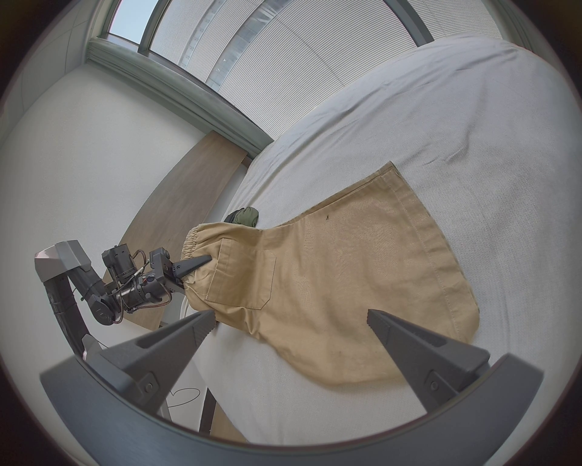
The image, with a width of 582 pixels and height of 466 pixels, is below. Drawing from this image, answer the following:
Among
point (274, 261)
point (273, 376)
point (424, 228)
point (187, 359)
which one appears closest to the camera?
point (187, 359)

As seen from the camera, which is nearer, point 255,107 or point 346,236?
point 346,236

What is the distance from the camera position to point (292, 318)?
0.224 meters

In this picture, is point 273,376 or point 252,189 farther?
point 252,189

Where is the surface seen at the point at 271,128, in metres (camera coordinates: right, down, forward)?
(-0.164, -0.893, 1.187)

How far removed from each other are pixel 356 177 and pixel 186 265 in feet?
1.170

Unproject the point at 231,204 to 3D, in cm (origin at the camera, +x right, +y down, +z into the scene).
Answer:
(-37.6, -18.3, 96.7)

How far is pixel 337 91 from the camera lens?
33.07 inches

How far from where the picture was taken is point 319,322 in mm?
191

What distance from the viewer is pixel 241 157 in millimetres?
1275

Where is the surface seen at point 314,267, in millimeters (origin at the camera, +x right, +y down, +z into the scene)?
(39, 55, 247)

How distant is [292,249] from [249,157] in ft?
4.410

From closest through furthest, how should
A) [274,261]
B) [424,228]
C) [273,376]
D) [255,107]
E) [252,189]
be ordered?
[424,228], [273,376], [274,261], [252,189], [255,107]

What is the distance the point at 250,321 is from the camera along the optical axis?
26.1 cm

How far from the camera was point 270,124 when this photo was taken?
116.4cm

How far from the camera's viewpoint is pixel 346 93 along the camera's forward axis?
60.6cm

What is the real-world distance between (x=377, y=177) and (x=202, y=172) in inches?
46.71

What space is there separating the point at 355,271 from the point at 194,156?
1.316 metres

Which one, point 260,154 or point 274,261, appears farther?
point 260,154

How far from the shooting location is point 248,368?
0.225 metres

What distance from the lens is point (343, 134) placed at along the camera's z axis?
390 millimetres

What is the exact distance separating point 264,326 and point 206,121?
152.7 centimetres

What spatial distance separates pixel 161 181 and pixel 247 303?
1.044 meters
